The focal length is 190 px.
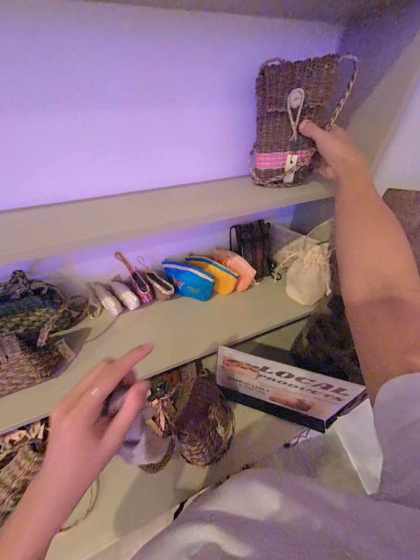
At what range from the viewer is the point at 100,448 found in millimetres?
172

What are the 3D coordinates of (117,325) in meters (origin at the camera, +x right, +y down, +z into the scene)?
(-0.251, 0.125, 0.532)

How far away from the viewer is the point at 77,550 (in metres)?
0.38

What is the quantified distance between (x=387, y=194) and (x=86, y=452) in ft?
1.84

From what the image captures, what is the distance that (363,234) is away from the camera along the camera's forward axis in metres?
0.29

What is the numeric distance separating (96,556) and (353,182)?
0.83 metres

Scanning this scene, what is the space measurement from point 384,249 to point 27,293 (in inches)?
26.15

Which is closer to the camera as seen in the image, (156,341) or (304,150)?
(304,150)

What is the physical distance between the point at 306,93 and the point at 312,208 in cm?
30.5

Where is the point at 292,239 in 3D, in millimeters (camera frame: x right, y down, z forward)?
(268, -131, 637)

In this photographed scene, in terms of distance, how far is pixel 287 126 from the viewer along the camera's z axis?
36.7 cm

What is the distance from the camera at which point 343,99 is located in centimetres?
36.6

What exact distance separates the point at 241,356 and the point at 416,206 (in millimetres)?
422

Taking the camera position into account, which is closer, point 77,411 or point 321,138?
point 77,411

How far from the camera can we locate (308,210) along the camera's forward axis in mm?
591

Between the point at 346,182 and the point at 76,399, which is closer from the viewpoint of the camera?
the point at 76,399

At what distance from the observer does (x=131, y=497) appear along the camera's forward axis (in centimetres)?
44.5

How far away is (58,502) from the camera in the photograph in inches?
6.51

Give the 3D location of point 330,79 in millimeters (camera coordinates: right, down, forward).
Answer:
(198, -328, 318)

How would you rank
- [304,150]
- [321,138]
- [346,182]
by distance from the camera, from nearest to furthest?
[346,182], [321,138], [304,150]

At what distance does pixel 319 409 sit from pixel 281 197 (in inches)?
23.52

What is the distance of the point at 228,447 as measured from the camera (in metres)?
0.48

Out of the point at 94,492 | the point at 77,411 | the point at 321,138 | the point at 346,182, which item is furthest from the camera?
the point at 94,492
